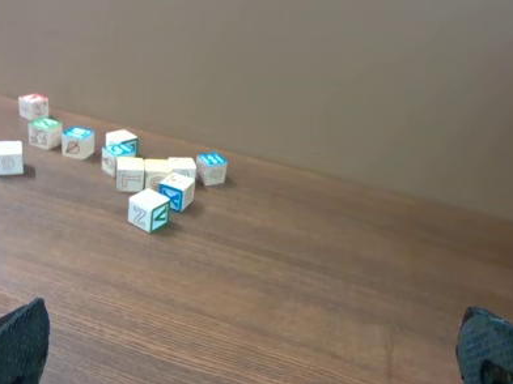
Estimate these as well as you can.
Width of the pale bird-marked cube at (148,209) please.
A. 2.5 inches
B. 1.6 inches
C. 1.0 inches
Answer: B. 1.6 inches
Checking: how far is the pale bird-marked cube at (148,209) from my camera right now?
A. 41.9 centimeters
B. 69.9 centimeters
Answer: A. 41.9 centimeters
